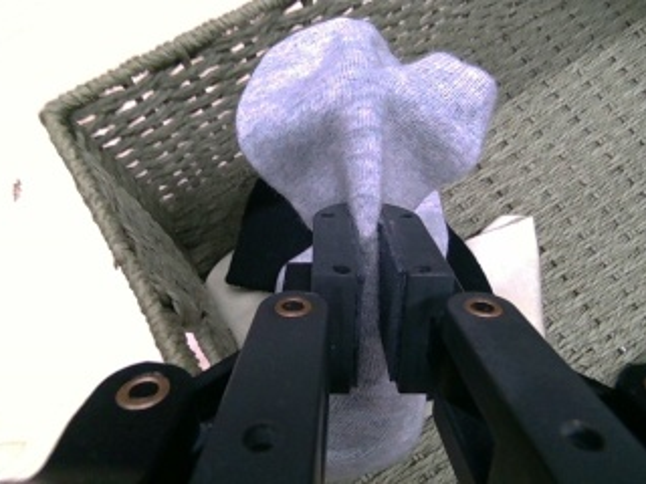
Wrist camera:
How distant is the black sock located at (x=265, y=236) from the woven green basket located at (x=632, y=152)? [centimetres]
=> Around 23.9 cm
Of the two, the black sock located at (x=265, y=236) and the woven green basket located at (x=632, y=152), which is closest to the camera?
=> The black sock
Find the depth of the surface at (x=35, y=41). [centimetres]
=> Around 31.9 cm
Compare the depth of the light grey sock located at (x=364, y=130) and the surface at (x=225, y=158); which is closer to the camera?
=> The light grey sock located at (x=364, y=130)
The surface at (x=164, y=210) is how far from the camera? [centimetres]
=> Around 24.6 cm
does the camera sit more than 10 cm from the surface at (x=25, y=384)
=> Yes
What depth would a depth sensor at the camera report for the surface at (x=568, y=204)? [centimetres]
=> Around 26.5 cm
